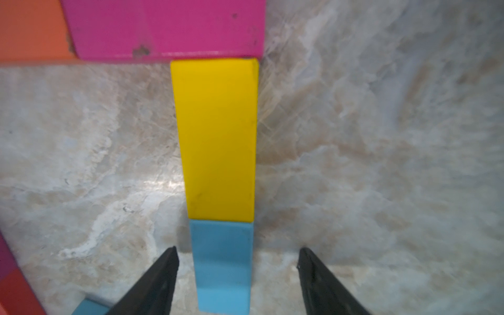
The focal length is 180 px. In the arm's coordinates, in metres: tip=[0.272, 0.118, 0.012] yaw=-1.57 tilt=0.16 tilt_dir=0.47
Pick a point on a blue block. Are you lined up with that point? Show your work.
Blue block: pixel (221, 270)
Spot straight below the gripper: (242, 257)
Offset right in the picture ≈ -0.009 m
Offset up in the picture ≈ 0.001 m
Picture right, in the arm's axes = (cos(yaw), sin(yaw)) = (cos(-1.57), sin(-1.57)) = (0.001, -1.000)
Picture up, in the arm's axes = (-sin(yaw), cos(yaw)) = (1.000, 0.001)
Move = offset right * picture right + offset up * picture up = -0.009 * (0.001, -1.000) + 0.001 * (1.000, 0.001) = (0.001, 0.009) m
Target = tip + move = (0.272, 0.118) + (0.001, 0.009) = (0.273, 0.127) m
Length of the move = sqrt(0.001^2 + 0.009^2) = 0.009 m
Lined up (within 0.02 m)? 0.009 < 0.02, so yes
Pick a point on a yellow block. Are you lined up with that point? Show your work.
Yellow block: pixel (218, 135)
Spot straight below the gripper: (242, 257)
Offset right in the picture ≈ -0.009 m
Offset up in the picture ≈ 0.064 m
Picture right, in the arm's axes = (cos(yaw), sin(yaw)) = (cos(-1.57), sin(-1.57)) = (0.001, -1.000)
Picture up, in the arm's axes = (-sin(yaw), cos(yaw)) = (1.000, 0.001)
Move = offset right * picture right + offset up * picture up = -0.009 * (0.001, -1.000) + 0.064 * (1.000, 0.001) = (0.064, 0.009) m
Target = tip + move = (0.272, 0.118) + (0.064, 0.009) = (0.336, 0.127) m
Length of the move = sqrt(0.064^2 + 0.009^2) = 0.065 m
Lined up (within 0.02 m)? 0.065 >= 0.02, so no
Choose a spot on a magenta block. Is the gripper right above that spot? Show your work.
Magenta block: pixel (164, 26)
Spot straight below the gripper: (242, 257)
Offset right in the picture ≈ -0.025 m
Offset up in the picture ≈ 0.097 m
Picture right, in the arm's axes = (cos(yaw), sin(yaw)) = (cos(-1.57), sin(-1.57)) = (0.001, -1.000)
Picture up, in the arm's axes = (-sin(yaw), cos(yaw)) = (1.000, 0.001)
Move = offset right * picture right + offset up * picture up = -0.025 * (0.001, -1.000) + 0.097 * (1.000, 0.001) = (0.097, 0.025) m
Target = tip + move = (0.272, 0.118) + (0.097, 0.025) = (0.369, 0.143) m
Length of the move = sqrt(0.097^2 + 0.025^2) = 0.100 m
Lined up (within 0.02 m)? 0.100 >= 0.02, so no
